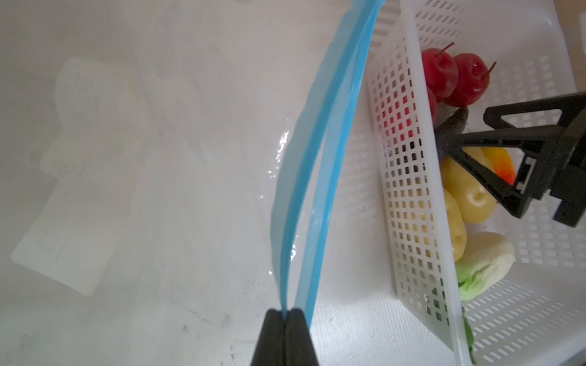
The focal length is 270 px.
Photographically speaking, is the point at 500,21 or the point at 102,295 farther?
the point at 500,21

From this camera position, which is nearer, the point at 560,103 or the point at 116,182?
the point at 116,182

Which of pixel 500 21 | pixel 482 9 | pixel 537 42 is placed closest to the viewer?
pixel 482 9

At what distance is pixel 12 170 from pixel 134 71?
0.117 m

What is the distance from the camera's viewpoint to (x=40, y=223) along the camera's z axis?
20.1 cm

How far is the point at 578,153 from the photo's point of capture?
0.195 meters

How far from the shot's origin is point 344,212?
0.309 metres

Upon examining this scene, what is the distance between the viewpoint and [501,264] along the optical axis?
0.320 metres

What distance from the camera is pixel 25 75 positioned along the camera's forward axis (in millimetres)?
205

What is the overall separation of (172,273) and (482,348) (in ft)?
0.946

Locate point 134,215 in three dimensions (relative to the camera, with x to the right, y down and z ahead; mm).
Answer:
(-136, 26, 227)

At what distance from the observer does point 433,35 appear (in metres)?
0.317

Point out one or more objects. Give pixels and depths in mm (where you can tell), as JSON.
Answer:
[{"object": "white perforated plastic basket", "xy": [401, 223], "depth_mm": 289}, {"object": "clear crinkly zip-top bag", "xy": [297, 164]}]

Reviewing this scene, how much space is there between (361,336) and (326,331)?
4.4 cm

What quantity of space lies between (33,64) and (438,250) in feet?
1.168

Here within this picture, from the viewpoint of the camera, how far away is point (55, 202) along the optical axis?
20.6 cm

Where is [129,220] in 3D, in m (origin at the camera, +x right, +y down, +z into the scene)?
(-0.139, 0.030, 0.225)

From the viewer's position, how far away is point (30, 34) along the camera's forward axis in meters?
0.208
